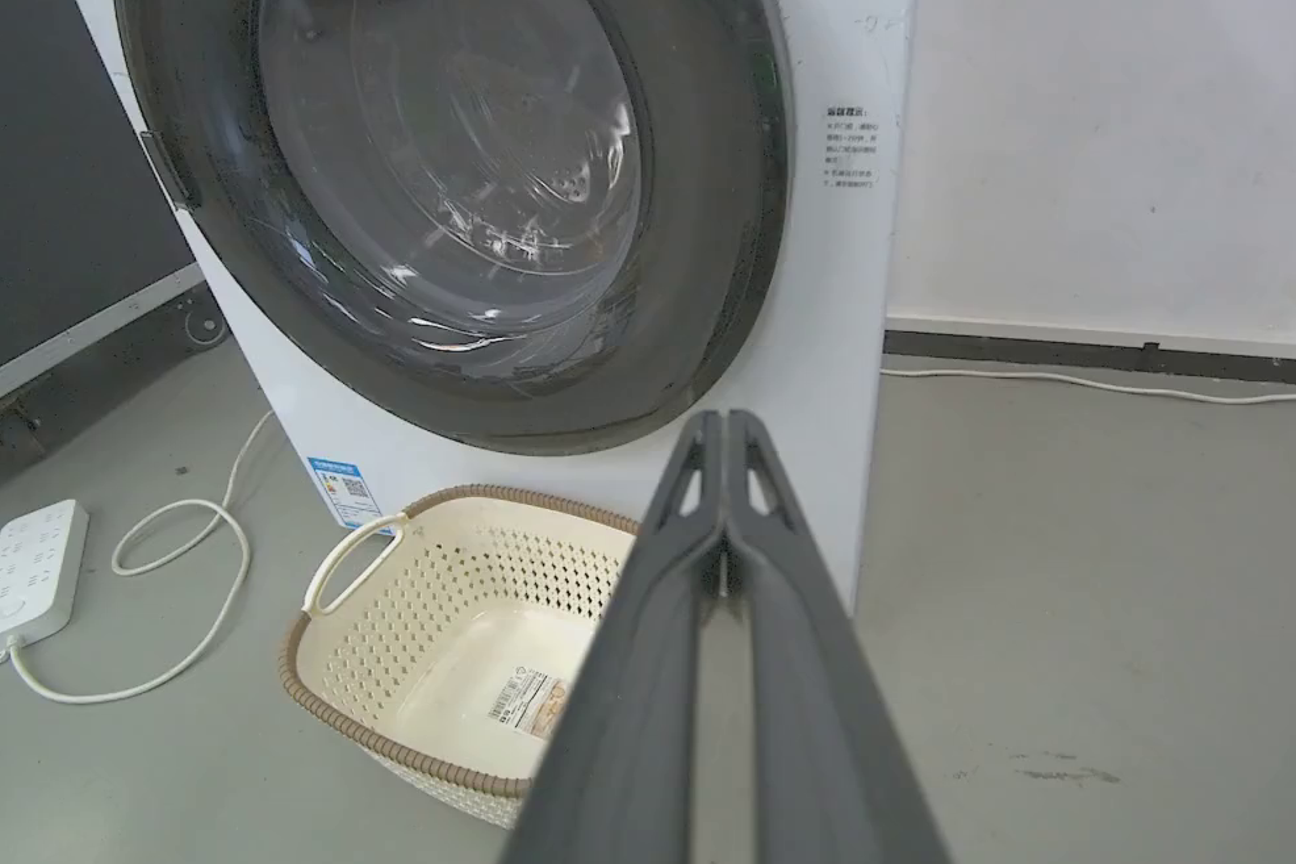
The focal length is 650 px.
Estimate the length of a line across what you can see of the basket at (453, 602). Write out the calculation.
Actual span ≈ 26.0 cm
Edges: (384, 767), (503, 486)
Apparent span = √((503 - 384)² + (767 - 486)²) = 305 px
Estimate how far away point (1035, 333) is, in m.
0.963
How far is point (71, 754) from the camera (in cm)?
59.2
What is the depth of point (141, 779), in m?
0.569
